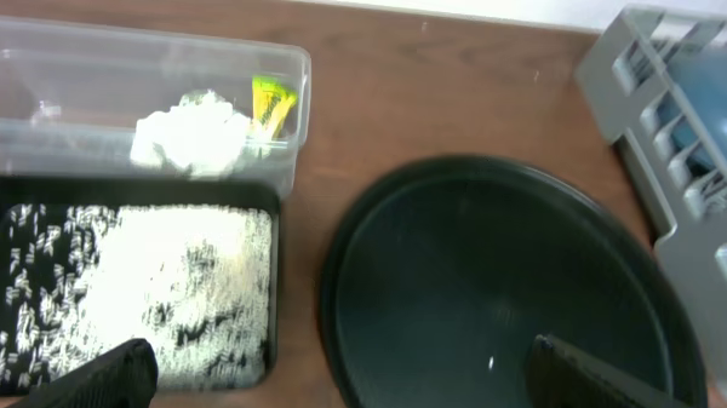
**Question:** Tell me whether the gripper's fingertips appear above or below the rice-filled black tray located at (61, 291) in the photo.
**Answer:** Below

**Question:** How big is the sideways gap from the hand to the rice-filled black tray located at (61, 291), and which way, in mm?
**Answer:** Left by 243 millimetres

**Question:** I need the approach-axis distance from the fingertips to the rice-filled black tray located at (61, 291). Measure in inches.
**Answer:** 8.0 inches

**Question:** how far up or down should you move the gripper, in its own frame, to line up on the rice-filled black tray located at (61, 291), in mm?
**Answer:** Down by 132 millimetres

